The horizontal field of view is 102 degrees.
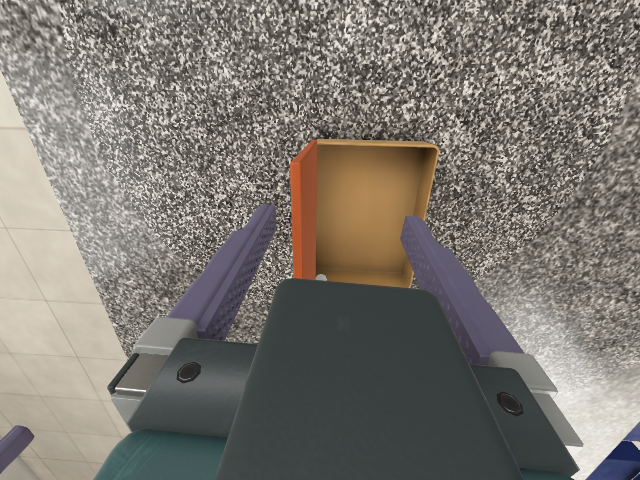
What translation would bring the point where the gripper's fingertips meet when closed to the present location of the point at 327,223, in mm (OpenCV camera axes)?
(0, -15, 258)

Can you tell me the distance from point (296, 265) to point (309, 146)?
0.401 ft

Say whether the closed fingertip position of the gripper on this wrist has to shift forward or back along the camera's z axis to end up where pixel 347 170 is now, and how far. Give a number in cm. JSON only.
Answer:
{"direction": "forward", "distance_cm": 21.9}

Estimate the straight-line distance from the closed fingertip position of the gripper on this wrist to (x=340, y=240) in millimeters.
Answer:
271

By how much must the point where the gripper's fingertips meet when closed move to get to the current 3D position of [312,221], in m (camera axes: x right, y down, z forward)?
(-0.021, -0.010, 0.128)

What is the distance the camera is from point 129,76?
353 mm

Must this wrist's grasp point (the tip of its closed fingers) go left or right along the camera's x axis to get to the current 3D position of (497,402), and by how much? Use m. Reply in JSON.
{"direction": "right", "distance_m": 0.024}

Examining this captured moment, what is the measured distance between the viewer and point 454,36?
1.031 ft

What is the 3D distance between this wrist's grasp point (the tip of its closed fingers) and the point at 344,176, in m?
0.239

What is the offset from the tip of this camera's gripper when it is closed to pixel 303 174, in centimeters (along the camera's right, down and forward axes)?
(-2.4, -3.7, 2.3)

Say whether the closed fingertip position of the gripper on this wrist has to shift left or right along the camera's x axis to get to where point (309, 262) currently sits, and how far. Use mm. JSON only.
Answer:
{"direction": "left", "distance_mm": 23}

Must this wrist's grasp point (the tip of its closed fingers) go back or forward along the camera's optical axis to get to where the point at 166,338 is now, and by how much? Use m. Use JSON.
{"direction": "back", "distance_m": 0.097}

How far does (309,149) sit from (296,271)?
4.40 inches

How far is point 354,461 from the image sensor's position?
0.026 m

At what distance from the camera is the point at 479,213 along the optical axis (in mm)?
407

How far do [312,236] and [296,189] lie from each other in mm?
126

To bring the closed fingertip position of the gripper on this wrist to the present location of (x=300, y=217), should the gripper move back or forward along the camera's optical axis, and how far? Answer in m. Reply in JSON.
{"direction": "forward", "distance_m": 0.025}

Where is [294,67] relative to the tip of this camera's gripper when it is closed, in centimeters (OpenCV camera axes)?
(-4.5, -21.2, 17.0)

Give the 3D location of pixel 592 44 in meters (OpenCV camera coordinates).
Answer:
(0.324, -0.232, 0.310)

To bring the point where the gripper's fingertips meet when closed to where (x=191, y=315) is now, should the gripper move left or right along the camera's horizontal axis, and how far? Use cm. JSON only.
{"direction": "left", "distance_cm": 5.2}
